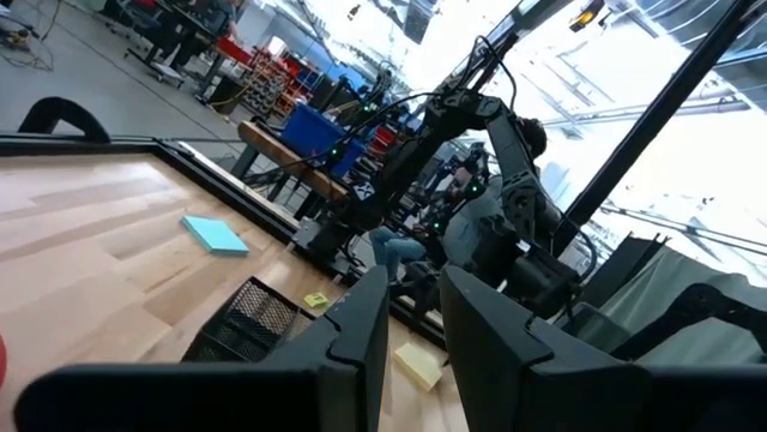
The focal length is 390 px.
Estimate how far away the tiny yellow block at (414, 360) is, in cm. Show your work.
Physical size: about 8.2 cm
Edge pixels: (401, 347), (437, 382)
Size in pixels = sqrt((437 - 401)^2 + (382 - 347)^2) = 50 px
Depth = focal length * physical size / size in pixels = 390 * 8.2 / 50 = 64.0 cm
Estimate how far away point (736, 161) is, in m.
3.19
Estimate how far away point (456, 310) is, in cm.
8.9
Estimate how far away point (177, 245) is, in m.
0.51
